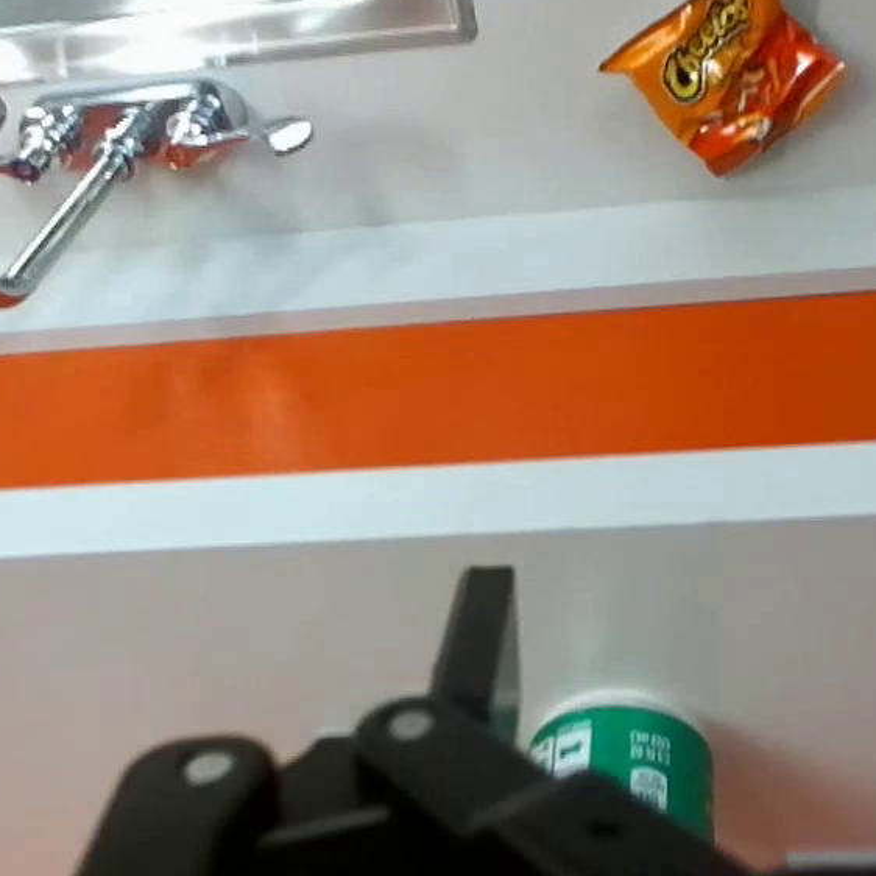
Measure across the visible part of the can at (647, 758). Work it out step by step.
True size ≈ 5.1 cm
Opposite edges: (552, 718), (713, 786)
Apparent size = √((713 − 552)² + (786 − 718)²) = 175 px
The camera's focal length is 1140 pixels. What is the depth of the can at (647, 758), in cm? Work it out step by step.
Distance = focal length × true size ÷ apparent size = 1140 × 5.1 ÷ 175 = 33.2 cm
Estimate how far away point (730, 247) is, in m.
0.739
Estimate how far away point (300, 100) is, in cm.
75.4
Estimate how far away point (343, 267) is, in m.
0.770
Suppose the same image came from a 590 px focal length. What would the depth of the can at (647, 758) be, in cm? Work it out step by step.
Distance = focal length × true size ÷ apparent size = 590 × 5.1 ÷ 175 = 17.2 cm
